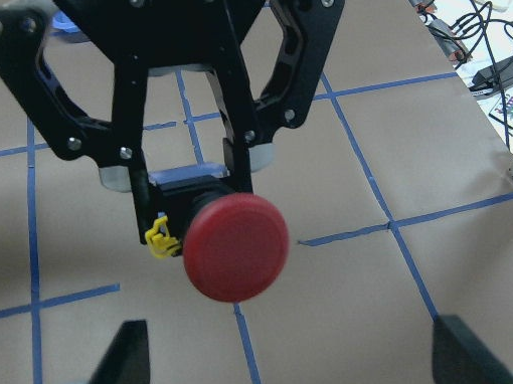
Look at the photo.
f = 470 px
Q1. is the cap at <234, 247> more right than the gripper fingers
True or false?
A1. False

